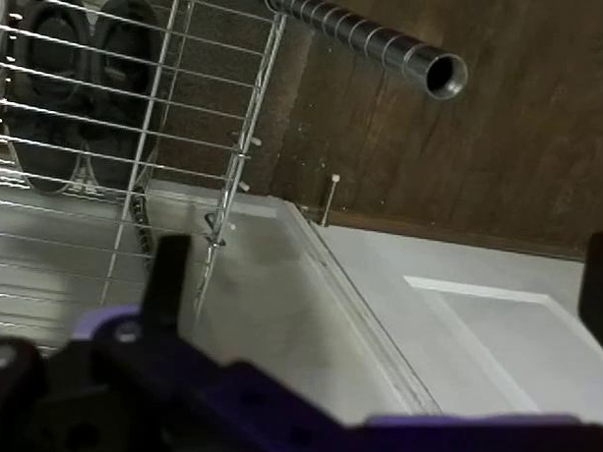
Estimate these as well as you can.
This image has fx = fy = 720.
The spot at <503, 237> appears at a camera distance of 5.4 feet.
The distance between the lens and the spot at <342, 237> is 4.6 feet.
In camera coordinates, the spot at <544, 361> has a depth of 3.8 feet.
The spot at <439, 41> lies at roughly 4.6 feet from the camera.
